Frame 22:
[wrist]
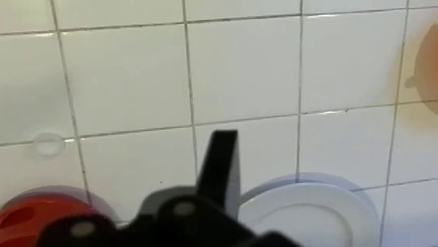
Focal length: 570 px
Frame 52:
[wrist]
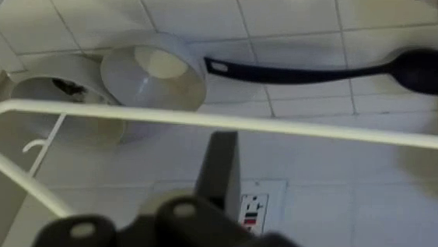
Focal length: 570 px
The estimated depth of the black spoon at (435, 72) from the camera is 0.627 meters.
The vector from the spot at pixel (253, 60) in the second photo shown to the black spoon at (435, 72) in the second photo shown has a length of 0.222 meters.
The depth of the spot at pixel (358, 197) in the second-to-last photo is 0.667 meters.
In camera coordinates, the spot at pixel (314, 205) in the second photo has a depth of 0.667 meters.
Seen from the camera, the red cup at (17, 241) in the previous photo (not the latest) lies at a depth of 0.540 meters.
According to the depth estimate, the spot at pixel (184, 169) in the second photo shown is 0.761 meters from the camera.
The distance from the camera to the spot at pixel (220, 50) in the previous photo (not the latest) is 0.548 meters.
